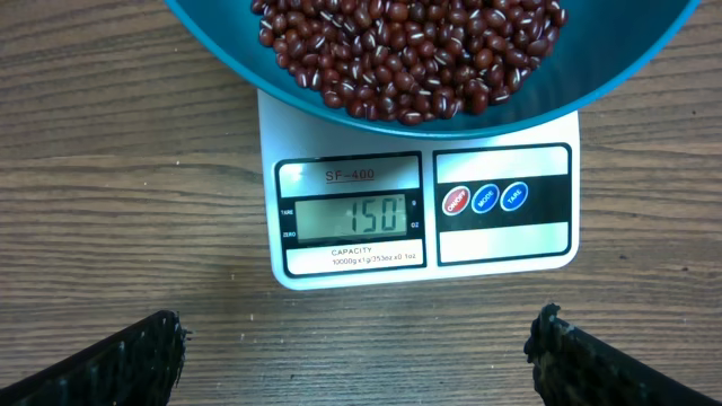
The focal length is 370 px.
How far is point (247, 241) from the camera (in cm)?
18.8
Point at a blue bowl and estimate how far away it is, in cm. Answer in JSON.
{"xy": [617, 32], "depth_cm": 11.3}
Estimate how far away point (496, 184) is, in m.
0.176
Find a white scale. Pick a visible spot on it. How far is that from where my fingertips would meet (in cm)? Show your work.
Where the fingertips would meet: at (358, 333), depth ≈ 9.5 cm
White scale: at (395, 209), depth ≈ 17.5 cm
Forward = object depth - fingertip depth = 17.5 - 9.5 = 8.0 cm
Right of the fingertips ≈ 1.7 cm
Down from the fingertips ≈ -3.1 cm
Straight-line distance = √(forward² + right² + down²) = √(8.0² + 1.7² + (-3.1)²) = 8.7 cm
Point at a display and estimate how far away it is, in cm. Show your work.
Pixel: (362, 218)
Edges: (297, 221), (405, 215)
Apparent size = √((405 - 297)² + (221 - 215)²) = 108 px
Real size ≈ 5.1 cm
Depth = focal length · real size / apparent size = 370 · 5.1 / 108 = 17.5 cm
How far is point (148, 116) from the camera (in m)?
0.187
